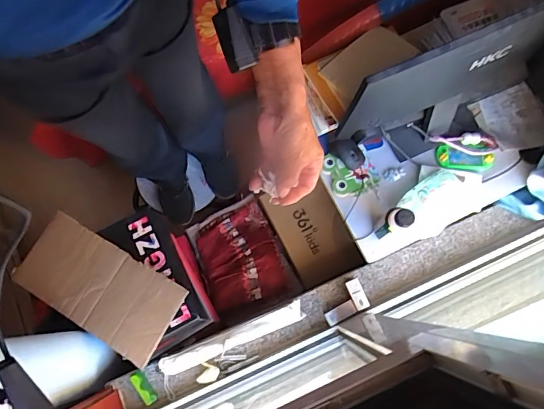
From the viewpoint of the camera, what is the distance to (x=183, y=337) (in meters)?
1.01

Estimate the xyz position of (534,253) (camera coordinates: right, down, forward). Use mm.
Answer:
(661, 122, 1054)

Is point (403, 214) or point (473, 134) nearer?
point (403, 214)

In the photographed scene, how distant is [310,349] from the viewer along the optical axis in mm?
988

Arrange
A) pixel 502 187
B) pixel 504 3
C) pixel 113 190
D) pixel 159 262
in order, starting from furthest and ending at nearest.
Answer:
1. pixel 113 190
2. pixel 504 3
3. pixel 502 187
4. pixel 159 262

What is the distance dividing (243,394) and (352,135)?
2.203 feet

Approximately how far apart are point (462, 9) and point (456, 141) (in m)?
0.39

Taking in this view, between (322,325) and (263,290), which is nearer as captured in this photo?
(322,325)

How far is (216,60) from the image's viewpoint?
4.656 feet

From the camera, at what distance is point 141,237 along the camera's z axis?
0.99 metres

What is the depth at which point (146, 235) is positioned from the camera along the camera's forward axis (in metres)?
0.99

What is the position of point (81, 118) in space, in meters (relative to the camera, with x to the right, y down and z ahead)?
(-0.338, -0.152, 0.741)

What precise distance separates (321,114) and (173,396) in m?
0.77

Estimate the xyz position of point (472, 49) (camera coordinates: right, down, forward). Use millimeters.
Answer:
(353, -273, 736)

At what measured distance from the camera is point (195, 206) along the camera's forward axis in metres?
1.34

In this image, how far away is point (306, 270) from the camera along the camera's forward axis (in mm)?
1181

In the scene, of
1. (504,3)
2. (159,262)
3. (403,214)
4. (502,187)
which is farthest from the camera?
(504,3)

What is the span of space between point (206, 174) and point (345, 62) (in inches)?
21.96

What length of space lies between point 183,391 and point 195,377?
3.9 centimetres

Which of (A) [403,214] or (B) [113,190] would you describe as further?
(B) [113,190]

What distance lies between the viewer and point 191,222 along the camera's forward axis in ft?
4.33

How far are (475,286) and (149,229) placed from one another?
811mm

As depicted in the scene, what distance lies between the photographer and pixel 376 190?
1.05 meters
